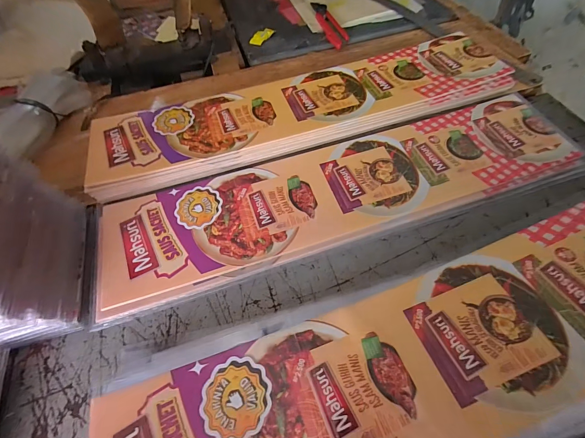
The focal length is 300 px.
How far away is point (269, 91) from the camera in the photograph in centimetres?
42.0

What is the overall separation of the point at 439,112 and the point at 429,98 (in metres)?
0.026

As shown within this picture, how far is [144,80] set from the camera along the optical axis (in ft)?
1.699

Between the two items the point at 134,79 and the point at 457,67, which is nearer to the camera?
the point at 457,67

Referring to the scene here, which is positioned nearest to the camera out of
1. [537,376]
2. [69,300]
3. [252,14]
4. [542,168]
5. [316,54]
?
[537,376]

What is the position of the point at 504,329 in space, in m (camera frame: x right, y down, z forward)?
(0.171, 0.089, 0.232)

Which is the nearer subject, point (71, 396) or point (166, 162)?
point (71, 396)

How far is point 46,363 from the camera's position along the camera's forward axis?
27.5 centimetres

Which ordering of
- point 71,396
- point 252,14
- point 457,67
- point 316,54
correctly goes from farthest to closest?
1. point 252,14
2. point 316,54
3. point 457,67
4. point 71,396

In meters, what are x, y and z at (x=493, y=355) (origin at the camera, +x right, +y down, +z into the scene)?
(0.155, 0.105, 0.223)

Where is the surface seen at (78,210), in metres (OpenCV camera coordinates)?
(-0.236, -0.009, 0.335)

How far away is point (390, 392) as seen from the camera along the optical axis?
0.720 ft

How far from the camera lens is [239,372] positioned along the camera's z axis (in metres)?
0.237

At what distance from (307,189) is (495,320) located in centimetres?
22.0

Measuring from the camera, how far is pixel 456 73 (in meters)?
0.405

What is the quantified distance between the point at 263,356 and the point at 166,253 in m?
0.150

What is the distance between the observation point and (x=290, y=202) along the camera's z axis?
34.1 centimetres

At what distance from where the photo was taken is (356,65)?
0.438m

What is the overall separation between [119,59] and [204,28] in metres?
0.150

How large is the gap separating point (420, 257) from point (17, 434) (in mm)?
383

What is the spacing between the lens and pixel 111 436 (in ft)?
0.695

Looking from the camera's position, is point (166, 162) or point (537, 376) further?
point (166, 162)

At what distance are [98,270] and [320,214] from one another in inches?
9.43
